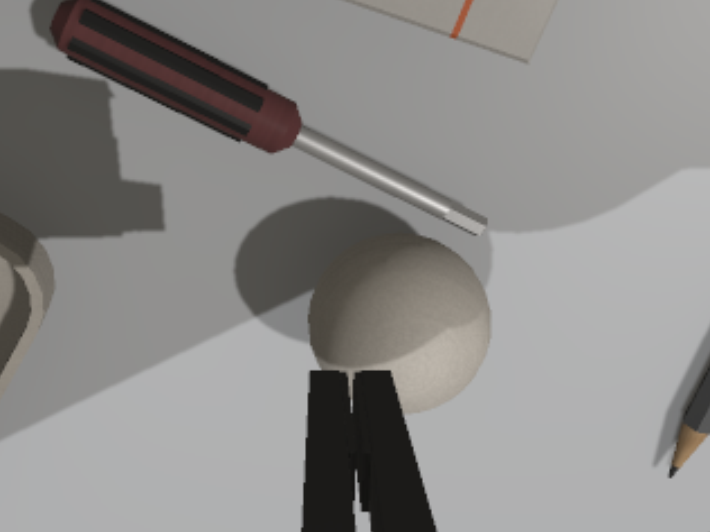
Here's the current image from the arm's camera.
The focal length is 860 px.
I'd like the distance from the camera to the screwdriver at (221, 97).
The depth is 173 mm.
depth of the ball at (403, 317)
Close to 173 mm.
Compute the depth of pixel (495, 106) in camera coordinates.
That's 193 mm.
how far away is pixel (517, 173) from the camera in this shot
Roughly 201 mm from the viewpoint.
